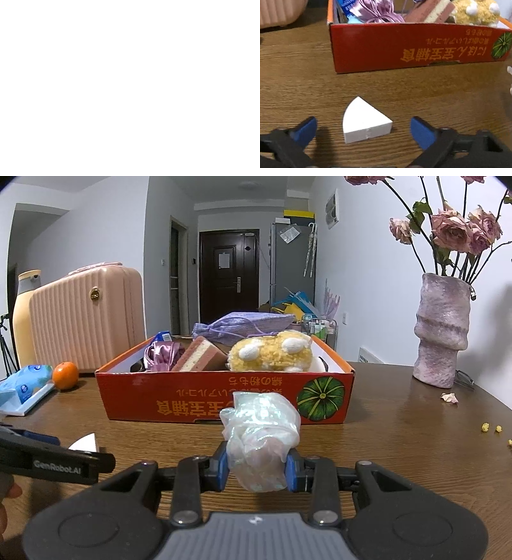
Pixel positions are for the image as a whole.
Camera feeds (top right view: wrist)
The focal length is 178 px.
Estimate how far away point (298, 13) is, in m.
0.339
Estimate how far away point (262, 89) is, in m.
0.208
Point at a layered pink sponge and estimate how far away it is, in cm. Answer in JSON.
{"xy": [432, 8], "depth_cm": 21.0}
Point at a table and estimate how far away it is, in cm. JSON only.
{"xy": [282, 78], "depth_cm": 22.6}
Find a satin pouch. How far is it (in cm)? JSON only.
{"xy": [377, 7], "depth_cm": 24.5}
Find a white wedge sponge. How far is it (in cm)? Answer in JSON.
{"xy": [365, 123], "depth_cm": 15.0}
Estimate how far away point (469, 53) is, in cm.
24.2
